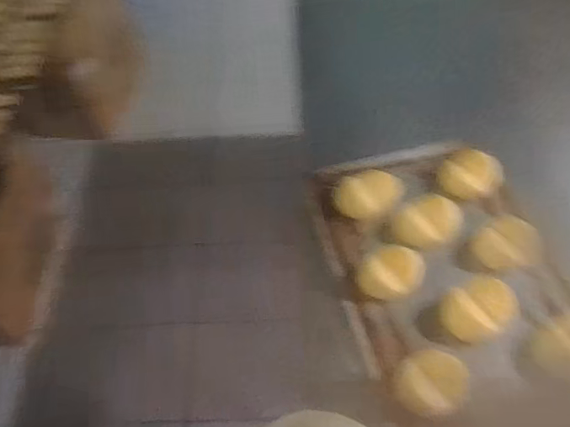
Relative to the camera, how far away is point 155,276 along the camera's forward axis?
1.775 m

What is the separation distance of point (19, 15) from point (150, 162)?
62.2cm

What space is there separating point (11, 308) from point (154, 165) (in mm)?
686

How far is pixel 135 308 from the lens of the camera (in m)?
1.701

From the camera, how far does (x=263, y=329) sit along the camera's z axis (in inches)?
68.42

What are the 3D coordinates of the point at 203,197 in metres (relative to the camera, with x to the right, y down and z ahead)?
(-0.330, -0.066, 1.920)

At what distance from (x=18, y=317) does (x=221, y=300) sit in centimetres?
66.9

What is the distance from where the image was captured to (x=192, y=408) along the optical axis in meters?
1.574

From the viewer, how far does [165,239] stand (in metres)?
1.852

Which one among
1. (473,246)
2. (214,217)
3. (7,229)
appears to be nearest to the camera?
(473,246)

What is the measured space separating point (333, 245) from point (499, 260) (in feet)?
0.800

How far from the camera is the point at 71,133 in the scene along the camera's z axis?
1815 millimetres

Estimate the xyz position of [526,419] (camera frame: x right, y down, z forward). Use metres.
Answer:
(0.317, 0.270, 0.625)

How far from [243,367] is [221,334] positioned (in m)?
0.142

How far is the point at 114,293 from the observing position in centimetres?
169.8

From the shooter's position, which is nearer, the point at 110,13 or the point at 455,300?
the point at 455,300

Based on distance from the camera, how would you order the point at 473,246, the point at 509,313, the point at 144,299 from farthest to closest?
the point at 144,299 → the point at 473,246 → the point at 509,313

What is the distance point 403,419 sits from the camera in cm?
59.0

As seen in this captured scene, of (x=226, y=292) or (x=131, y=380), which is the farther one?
(x=226, y=292)

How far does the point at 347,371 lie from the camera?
0.655 metres

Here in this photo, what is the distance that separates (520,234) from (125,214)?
4.690ft

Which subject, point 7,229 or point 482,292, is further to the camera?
point 7,229

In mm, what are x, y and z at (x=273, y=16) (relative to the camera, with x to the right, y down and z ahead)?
(-66, -1108, 2668)
